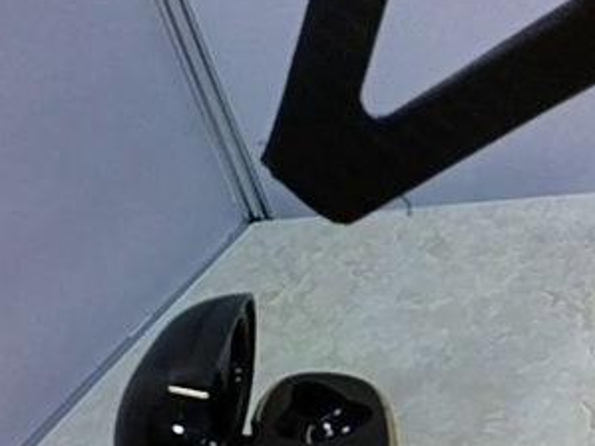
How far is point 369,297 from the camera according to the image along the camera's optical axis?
664mm

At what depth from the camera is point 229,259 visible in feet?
2.849

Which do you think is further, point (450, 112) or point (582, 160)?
point (582, 160)

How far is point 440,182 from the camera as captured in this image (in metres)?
0.839

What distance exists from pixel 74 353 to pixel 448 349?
0.414 metres

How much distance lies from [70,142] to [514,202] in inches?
20.06

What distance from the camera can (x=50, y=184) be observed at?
0.714 metres

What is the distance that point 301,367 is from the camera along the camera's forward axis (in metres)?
0.601

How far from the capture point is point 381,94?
827 millimetres

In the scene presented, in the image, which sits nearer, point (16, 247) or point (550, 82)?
point (550, 82)

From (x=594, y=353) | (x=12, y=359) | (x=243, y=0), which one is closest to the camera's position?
(x=594, y=353)

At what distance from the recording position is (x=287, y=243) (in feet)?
2.781

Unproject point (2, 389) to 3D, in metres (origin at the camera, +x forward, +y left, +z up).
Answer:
(0.638, 0.303, -0.170)

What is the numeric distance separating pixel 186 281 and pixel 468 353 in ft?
1.484

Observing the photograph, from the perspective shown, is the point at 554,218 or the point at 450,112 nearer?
the point at 450,112

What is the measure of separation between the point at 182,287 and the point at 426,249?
1.082 ft

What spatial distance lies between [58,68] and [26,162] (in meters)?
0.122

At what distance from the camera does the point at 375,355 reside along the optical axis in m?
0.578

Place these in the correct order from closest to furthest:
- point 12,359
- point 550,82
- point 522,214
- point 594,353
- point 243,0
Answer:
point 550,82 → point 594,353 → point 12,359 → point 522,214 → point 243,0

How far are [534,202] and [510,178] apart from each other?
0.255ft

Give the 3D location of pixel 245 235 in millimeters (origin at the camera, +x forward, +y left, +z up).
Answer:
(917, 70, -18)

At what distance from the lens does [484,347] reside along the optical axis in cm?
53.3

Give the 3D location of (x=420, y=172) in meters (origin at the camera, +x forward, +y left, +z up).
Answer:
(0.088, -0.016, 0.007)
